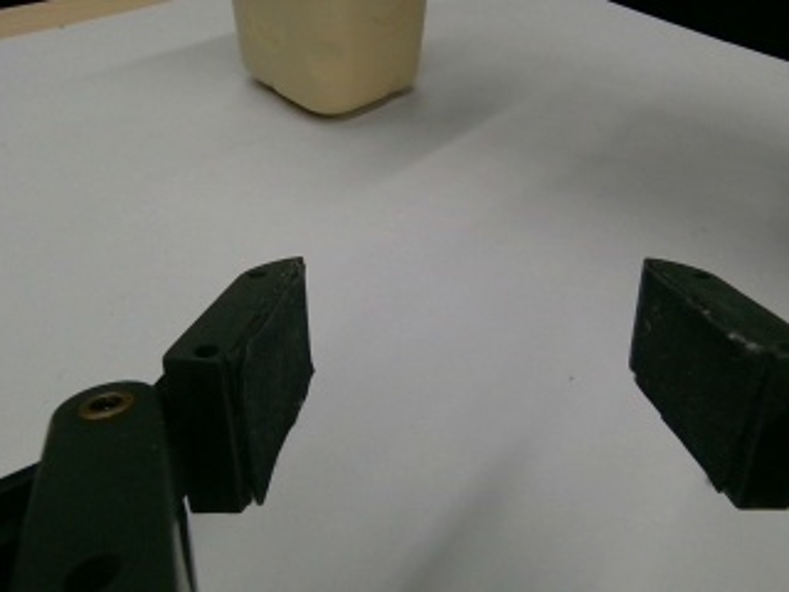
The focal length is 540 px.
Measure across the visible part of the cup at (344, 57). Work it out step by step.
True size ≈ 9.6 cm
Edge pixels: (242, 57), (417, 57)
Apparent size = 417 - 242 = 175 px
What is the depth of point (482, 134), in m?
0.30
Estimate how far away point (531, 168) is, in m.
0.28
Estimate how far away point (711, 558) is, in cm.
15.2
